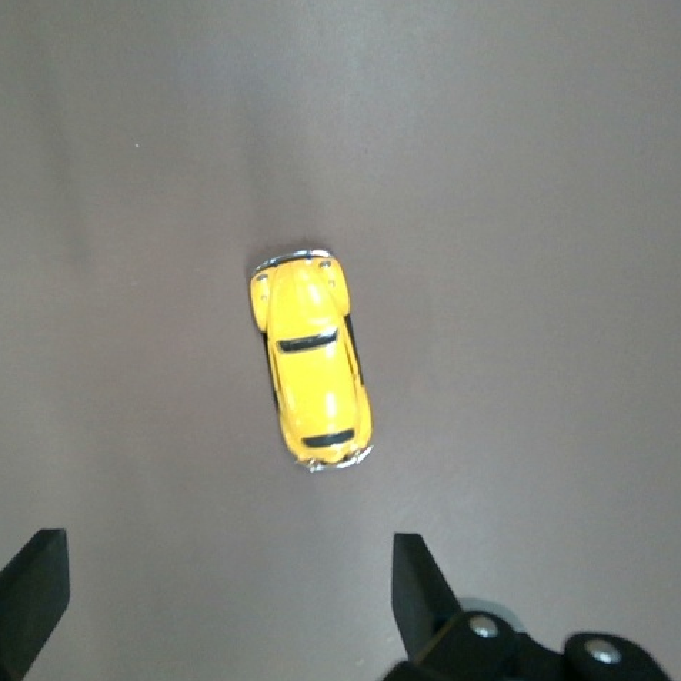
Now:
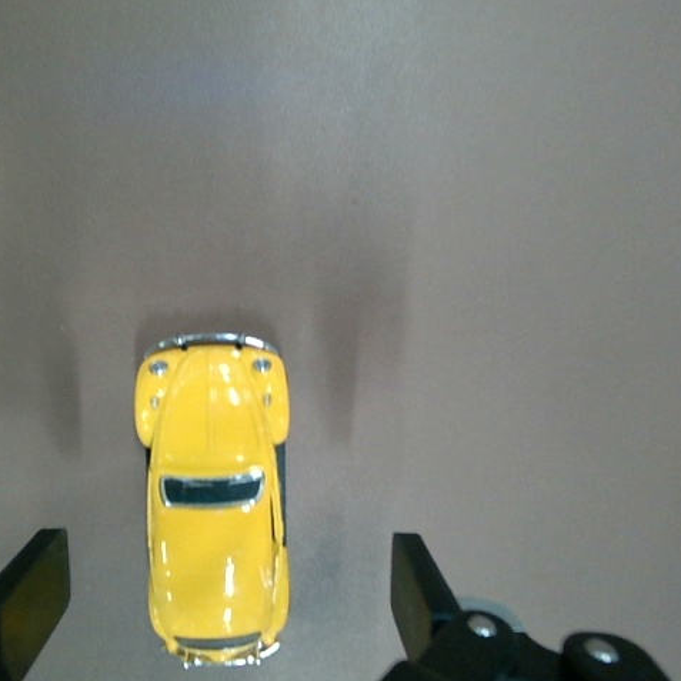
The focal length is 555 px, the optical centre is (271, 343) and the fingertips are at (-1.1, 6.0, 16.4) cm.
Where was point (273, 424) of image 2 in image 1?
[338, 298]
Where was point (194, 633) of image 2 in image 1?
[313, 433]
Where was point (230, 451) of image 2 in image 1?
[314, 318]
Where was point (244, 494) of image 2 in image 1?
[328, 340]
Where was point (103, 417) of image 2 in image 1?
[232, 321]
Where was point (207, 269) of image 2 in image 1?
[280, 214]
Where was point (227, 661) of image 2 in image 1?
[339, 464]
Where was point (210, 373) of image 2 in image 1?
[294, 275]
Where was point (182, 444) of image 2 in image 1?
[285, 319]
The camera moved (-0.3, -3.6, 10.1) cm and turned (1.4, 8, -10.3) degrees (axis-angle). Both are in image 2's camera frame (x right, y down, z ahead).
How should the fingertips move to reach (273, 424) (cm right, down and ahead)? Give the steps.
Same point in image 1: (338, 298)
Lens distortion: small
Corrected for the turn = (338, 298) rotated by (-1.4, -8, 10.3) degrees = (266, 318)
Parallax in y = 318 − 424 = -106 px
Pixels from centre = 318 − 343 = -25 px
Depth = (focal length × move down − pixels from centre × move ahead) / parallax = (555 × (-3.6) − (-25) × 10.1) / (-106) = (-1998 − (-252.5)) / (-106) = -1745.5 / (-106) = 16.5 cm
Right of the camera = (x − centre x) × depth / focal length = (273 − 271) × 16.5 / 555 = 0.1 cm
Down from the camera = (y − centre y) × depth / focal length = (424 − 343) × 16.5 / 555 = 2.4 cm
From the fingertips = (right, down, depth) − fingertips = (0.1, 2.4, 16.5) − (-1.1, 6.0, 16.4) = (1.2, -3.6, 0.1) cm
Between the fingers? no
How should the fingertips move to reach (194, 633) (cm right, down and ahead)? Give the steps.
Same point in image 1: (313, 433)
Lens distortion: small
Corrected for the turn = (313, 433) rotated by (-1.4, -8, 10.3) degrees = (218, 446)
Parallax in y = 446 − 633 = -187 px
Pixels from centre = 446 − 343 = 103 px
Depth = (focal length × move down − pixels from centre × move ahead) / parallax = (555 × (-3.6) − 103 × 10.1) / (-187) = (-1998 − 1040.3) / (-187) = -3038.3 / (-187) = 16.2 cm
Right of the camera = (x − centre x) × depth / focal length = (194 − 271) × 16.2 / 555 = -2.2 cm
Down from the camera = (y − centre y) × depth / focal length = (633 − 343) × 16.2 / 555 = 8.5 cm
From the fingertips = (right, down, depth) − fingertips = (-2.2, 8.5, 16.2) − (-1.1, 6.0, 16.4) = (-1.1, 2.5, -0.2) cm
Between the fingers? no
